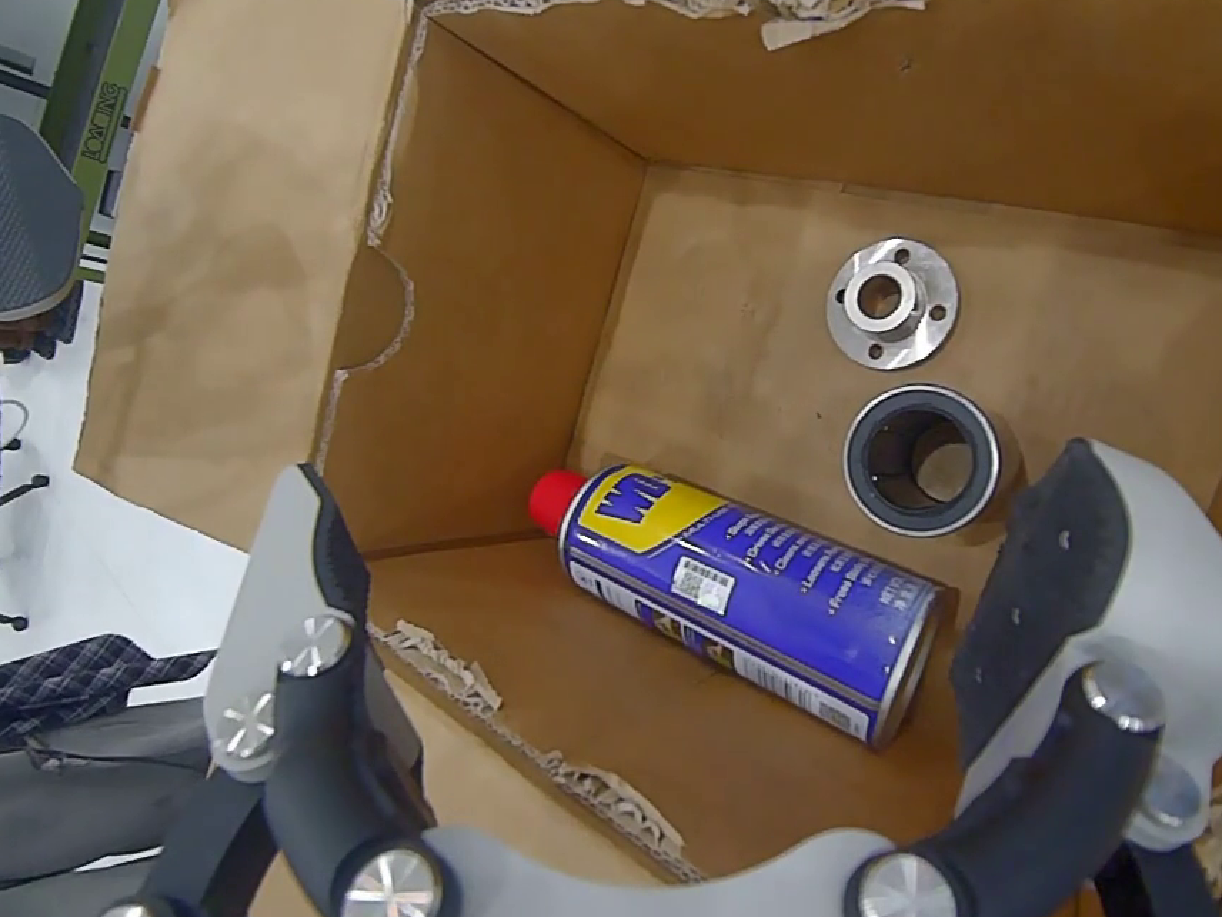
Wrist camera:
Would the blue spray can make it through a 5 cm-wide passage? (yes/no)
No.
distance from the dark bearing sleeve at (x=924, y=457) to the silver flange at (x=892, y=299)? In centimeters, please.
7.4 cm.
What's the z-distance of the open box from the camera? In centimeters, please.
31.8 cm.
